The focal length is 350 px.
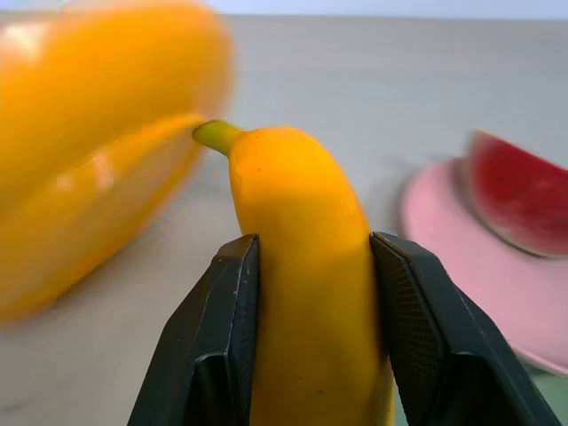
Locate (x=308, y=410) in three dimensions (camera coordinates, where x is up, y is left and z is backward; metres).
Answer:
(-0.044, -0.005, -0.078)

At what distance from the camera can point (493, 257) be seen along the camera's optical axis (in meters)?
0.256

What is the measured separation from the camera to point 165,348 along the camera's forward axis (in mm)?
61

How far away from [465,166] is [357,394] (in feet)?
0.821

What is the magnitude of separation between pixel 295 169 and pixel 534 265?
242mm

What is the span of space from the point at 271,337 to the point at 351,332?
0.76 inches

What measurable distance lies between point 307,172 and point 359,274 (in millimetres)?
33

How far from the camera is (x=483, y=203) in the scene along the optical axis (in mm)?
266

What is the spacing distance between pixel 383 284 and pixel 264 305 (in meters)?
0.030

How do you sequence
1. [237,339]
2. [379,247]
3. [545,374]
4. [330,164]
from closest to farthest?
1. [237,339]
2. [379,247]
3. [330,164]
4. [545,374]

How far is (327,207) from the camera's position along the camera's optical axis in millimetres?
94

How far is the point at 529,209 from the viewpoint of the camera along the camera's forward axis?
0.250 meters

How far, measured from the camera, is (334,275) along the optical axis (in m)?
0.085

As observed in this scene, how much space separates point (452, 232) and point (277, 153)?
0.211 metres

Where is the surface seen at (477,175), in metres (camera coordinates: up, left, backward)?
(0.031, -0.150, -0.269)

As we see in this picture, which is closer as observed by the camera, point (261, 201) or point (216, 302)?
point (216, 302)

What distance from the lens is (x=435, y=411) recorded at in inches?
2.49

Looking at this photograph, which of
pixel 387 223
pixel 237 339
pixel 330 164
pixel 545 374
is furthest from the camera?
pixel 387 223

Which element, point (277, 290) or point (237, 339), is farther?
point (277, 290)

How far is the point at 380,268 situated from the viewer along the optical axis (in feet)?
0.286

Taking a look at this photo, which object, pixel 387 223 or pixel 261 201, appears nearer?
pixel 261 201

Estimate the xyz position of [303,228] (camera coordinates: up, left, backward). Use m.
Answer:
(-0.004, -0.005, -0.090)

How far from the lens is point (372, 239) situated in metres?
0.093
